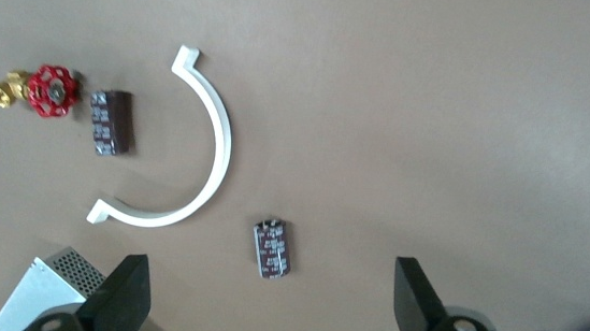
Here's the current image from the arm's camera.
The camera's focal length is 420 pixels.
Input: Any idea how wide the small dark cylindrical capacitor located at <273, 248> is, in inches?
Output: Around 1.1 in across.
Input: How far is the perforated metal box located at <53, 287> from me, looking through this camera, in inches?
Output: Its depth is about 15.8 in.
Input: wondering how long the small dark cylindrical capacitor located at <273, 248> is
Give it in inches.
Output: That's around 2.1 in.
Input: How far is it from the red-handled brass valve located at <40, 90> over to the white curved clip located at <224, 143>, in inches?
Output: 6.9 in
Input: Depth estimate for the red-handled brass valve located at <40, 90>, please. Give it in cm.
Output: Roughly 38.2 cm from the viewpoint.
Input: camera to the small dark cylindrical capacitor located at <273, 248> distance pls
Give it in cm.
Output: Looks like 38.1 cm.
